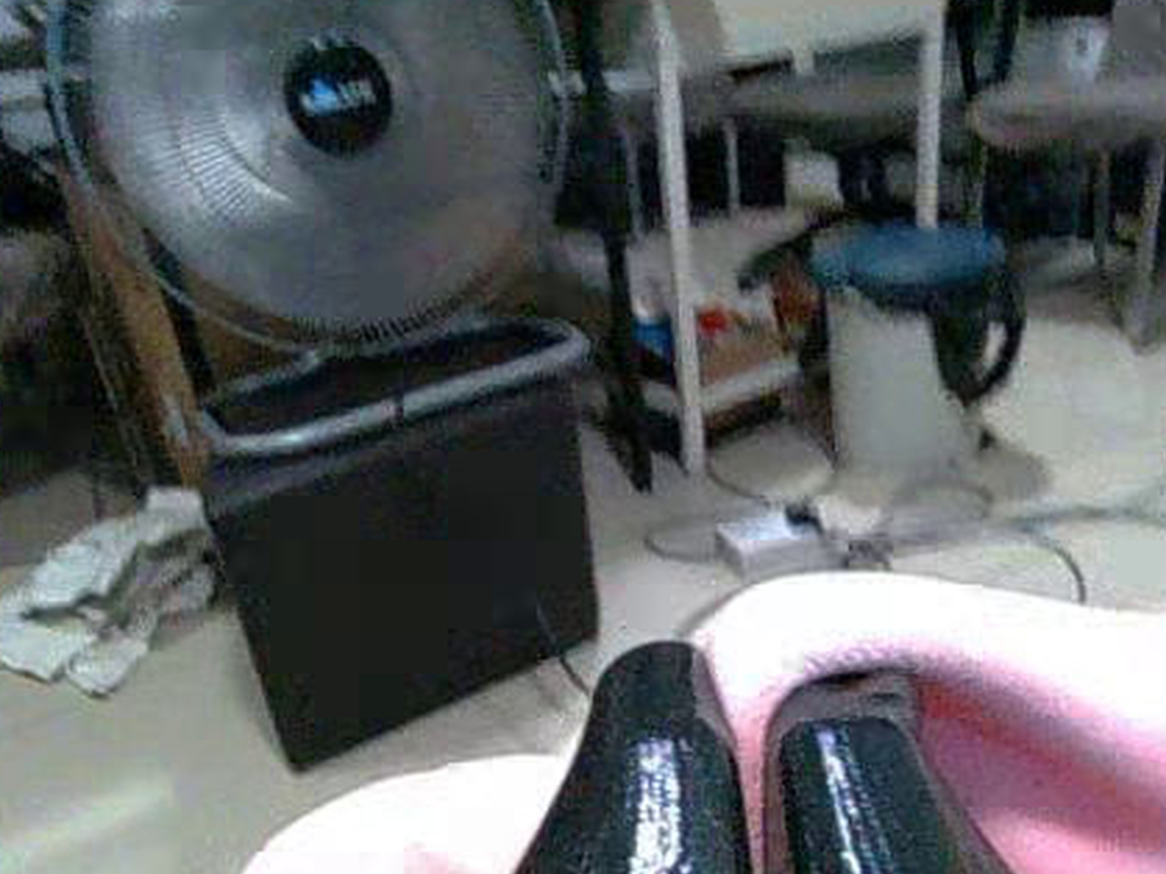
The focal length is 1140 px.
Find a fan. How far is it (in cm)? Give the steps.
Location: (307, 109)
Edge pixels: (73, 169), (560, 169)
Size in the image = 560 - 73 = 487 px
Actual size: about 43.0 cm
Distance = focal length * actual size / size in the image = 1140 * 43.0 / 487 = 100.7 cm
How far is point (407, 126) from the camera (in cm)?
102.2
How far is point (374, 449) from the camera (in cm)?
103.0
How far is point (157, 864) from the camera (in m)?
1.020
